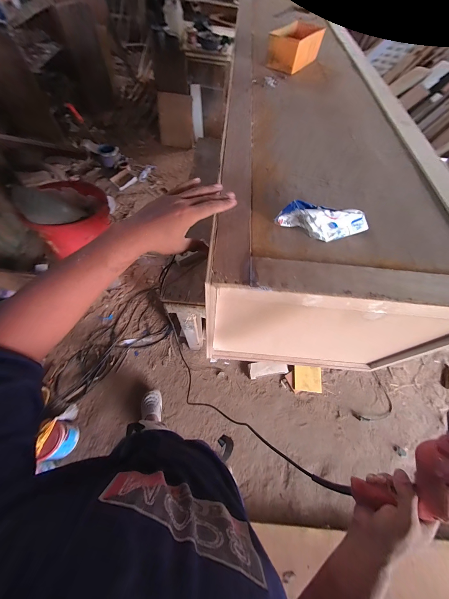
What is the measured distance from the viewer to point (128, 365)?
158.4 centimetres

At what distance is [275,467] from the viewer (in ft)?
4.46

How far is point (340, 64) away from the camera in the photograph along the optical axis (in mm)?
920

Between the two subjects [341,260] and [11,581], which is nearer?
[11,581]

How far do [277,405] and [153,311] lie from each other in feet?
3.80

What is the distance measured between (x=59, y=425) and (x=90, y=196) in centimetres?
145.8

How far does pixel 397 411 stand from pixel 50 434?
7.272 feet

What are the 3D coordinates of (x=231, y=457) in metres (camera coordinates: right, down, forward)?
(0.046, 0.974, 1.364)

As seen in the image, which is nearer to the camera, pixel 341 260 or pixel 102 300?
pixel 341 260

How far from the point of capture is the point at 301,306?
444 millimetres

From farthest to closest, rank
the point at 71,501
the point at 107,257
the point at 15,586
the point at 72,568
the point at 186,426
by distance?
the point at 186,426 → the point at 107,257 → the point at 71,501 → the point at 72,568 → the point at 15,586

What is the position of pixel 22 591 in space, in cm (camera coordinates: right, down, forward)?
(-13.8, 19.9, 15.1)

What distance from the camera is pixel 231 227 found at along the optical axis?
0.41 m

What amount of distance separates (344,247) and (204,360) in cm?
136.0

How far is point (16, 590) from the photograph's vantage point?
0.492 feet

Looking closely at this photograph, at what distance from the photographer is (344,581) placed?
331mm

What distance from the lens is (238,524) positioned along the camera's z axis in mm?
316

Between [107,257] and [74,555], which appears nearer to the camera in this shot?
[74,555]

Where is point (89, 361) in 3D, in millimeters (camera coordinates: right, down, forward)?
(-970, 444, 1589)

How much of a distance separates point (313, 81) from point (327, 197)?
667 mm

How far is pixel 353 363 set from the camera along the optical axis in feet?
2.40

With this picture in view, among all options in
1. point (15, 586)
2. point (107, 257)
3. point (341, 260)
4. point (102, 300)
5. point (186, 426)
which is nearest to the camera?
point (15, 586)

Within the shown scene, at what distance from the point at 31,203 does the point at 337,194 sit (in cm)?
152.8
